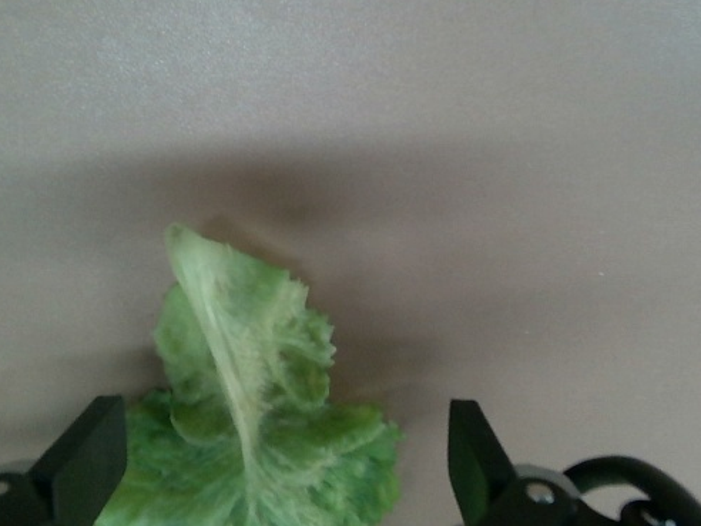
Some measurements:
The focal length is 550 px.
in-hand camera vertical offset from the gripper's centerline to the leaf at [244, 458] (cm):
down: 2.7
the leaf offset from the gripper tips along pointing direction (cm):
1.9
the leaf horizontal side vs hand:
left
